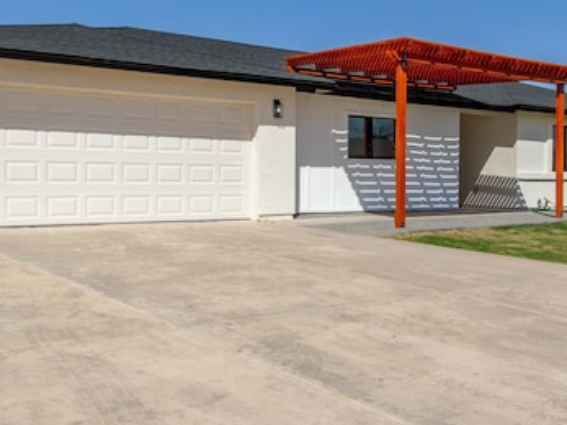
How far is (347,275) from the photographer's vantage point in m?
7.04

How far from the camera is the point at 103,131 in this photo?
11025 mm

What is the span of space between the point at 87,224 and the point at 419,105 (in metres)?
9.15

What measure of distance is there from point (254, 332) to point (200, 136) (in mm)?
8106

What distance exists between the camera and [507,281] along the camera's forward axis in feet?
22.9

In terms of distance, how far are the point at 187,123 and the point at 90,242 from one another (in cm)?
393

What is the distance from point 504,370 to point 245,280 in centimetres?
311

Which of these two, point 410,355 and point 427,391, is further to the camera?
point 410,355

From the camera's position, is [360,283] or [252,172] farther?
[252,172]

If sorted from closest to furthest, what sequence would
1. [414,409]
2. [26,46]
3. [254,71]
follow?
1. [414,409]
2. [26,46]
3. [254,71]

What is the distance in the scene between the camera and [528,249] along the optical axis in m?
9.90

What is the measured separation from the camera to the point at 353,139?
48.6ft

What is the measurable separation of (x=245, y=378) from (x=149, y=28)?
45.3 feet

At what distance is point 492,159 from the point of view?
18.2 meters

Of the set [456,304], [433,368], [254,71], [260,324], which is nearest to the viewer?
[433,368]

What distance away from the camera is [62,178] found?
419 inches

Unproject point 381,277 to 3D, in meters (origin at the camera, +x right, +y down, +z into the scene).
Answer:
(1.10, 0.72, 7.00)

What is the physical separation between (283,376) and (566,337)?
2426 mm

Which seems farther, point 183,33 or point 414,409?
point 183,33

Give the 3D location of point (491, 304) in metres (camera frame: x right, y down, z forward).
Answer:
(1.93, 0.85, 5.84)

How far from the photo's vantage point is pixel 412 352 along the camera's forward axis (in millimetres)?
4302

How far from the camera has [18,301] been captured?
205 inches

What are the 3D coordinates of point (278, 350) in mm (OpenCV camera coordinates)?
(-38, 927, 4185)
